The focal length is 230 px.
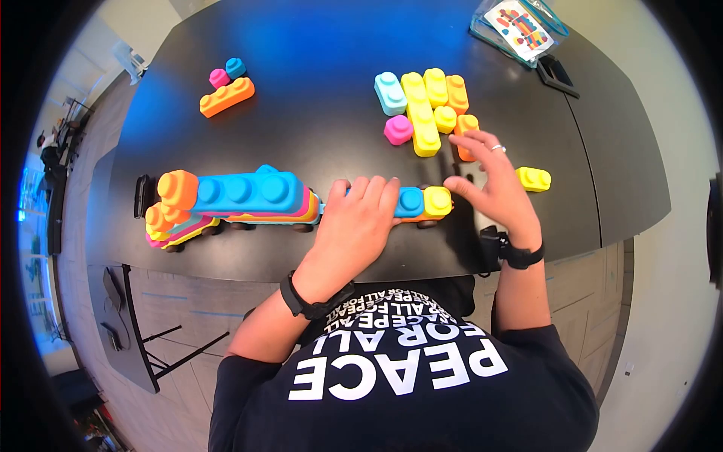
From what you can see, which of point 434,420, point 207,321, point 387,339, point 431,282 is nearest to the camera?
point 434,420

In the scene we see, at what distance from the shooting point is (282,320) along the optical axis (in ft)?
0.924

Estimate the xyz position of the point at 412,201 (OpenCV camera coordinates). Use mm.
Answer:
(56, -41, 326)

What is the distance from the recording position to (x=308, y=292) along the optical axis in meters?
0.283

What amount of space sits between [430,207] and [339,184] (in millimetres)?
134

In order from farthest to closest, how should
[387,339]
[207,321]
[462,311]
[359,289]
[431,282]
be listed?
[207,321] → [462,311] → [431,282] → [359,289] → [387,339]

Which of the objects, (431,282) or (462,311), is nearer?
(431,282)

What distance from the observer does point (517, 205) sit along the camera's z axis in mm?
269

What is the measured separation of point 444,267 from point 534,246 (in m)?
0.168

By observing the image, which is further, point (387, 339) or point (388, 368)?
point (387, 339)

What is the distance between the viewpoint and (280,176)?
225mm

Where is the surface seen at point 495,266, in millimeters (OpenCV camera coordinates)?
(228, 66, 385)

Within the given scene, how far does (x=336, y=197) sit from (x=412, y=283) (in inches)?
10.48

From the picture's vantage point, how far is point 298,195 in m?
0.251

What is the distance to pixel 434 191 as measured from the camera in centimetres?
32.3

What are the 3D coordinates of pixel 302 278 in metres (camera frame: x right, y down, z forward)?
(-0.090, 0.061, 0.286)

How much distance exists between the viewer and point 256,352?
28.1 centimetres

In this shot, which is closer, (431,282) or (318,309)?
(318,309)

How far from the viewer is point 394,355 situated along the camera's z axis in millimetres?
227

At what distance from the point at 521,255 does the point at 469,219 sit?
0.466ft

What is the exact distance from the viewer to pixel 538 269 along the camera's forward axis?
11.38 inches

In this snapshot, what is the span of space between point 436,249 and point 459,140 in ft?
0.625

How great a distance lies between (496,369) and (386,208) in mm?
236
